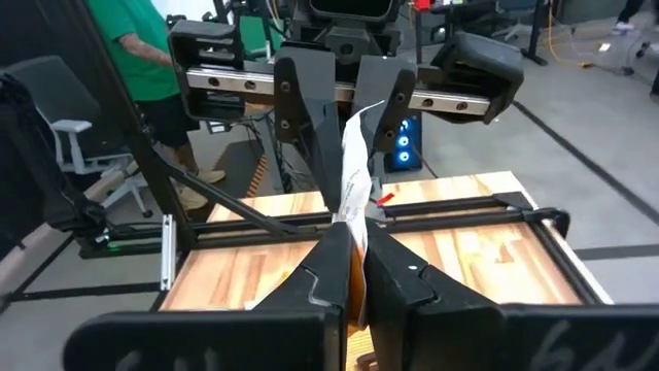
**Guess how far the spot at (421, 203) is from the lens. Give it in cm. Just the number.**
74.6

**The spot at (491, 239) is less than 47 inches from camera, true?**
Yes

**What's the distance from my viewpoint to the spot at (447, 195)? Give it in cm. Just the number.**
78.0

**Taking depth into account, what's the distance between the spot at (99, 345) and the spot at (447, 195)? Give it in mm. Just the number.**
804

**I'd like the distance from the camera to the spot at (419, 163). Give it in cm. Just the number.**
239.1

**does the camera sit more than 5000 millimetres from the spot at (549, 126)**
No

